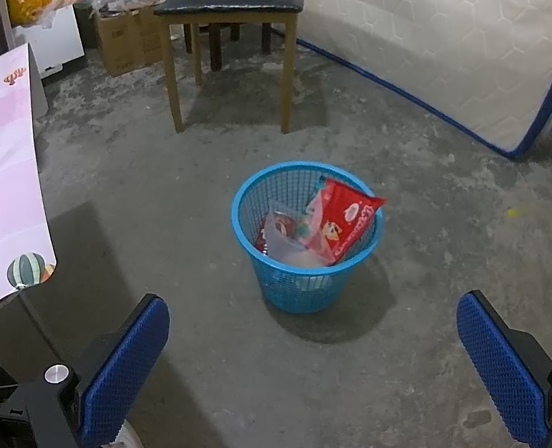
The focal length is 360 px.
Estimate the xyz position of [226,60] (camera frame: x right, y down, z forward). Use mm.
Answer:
(-227, -696, 1419)

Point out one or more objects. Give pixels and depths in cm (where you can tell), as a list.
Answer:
- concrete floor [363,429]: 52.9 cm
- wooden chair [235,4]: 77.5 cm
- blue mesh basket [305,283]
- red snack bag [346,219]: 57.4 cm

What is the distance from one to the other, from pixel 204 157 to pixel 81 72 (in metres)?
0.99

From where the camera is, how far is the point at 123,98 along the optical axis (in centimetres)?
122.7

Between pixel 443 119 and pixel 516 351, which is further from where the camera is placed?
pixel 443 119

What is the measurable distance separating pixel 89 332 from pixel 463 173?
106.1 cm

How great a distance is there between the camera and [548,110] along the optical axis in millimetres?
846

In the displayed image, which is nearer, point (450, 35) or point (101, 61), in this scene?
point (450, 35)

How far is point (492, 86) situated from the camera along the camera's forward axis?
3.116ft

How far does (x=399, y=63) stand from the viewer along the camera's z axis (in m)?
1.19

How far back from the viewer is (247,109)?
1.16 meters

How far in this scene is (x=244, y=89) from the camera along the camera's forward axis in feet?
4.09

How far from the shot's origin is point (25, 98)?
1.145ft

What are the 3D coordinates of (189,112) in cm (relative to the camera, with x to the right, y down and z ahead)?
(-29.9, -37.4, 114.9)

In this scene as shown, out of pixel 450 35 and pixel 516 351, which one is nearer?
pixel 516 351

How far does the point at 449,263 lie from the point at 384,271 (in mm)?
165

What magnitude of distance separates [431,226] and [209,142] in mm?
666

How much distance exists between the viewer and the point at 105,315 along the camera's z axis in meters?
0.66
